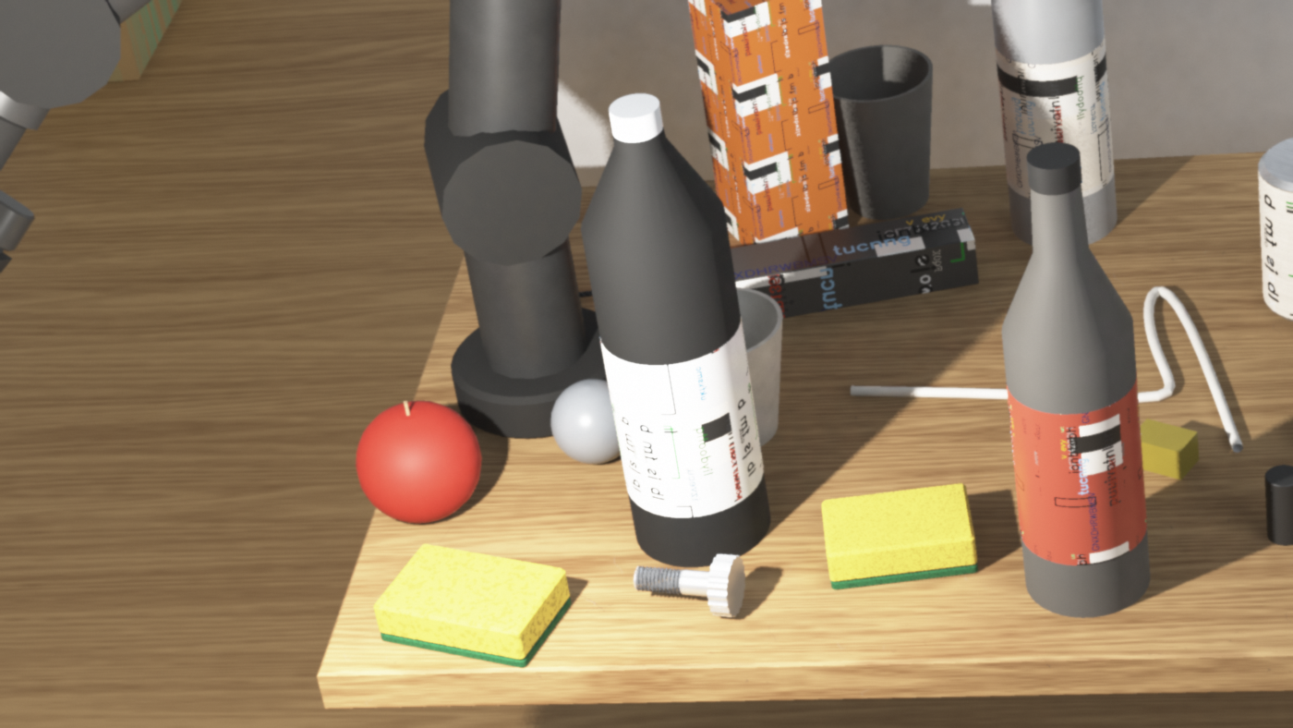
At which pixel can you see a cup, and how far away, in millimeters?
(884,128), 2261 millimeters

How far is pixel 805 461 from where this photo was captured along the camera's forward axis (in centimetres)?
207.5

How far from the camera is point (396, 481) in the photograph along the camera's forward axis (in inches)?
80.07

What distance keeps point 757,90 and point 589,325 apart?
20.5cm

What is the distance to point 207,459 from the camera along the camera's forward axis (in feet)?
10.730

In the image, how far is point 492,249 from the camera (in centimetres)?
206.4

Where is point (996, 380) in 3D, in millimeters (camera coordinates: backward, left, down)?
(-2122, -236, 11)

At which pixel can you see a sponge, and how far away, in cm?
[899,537], 194.5 cm

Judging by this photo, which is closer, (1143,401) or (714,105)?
(1143,401)

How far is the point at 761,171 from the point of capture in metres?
2.247

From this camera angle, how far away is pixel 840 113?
2264 millimetres

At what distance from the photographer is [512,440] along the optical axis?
2.145 m

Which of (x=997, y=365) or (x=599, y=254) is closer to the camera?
(x=599, y=254)

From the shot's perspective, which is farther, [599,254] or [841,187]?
[841,187]

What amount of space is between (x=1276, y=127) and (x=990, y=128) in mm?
225

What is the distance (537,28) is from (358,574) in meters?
0.371

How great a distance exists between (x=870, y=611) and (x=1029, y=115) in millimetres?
435

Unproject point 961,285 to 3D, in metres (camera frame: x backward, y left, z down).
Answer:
(-2.223, -0.223, -0.056)

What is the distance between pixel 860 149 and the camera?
227.7cm
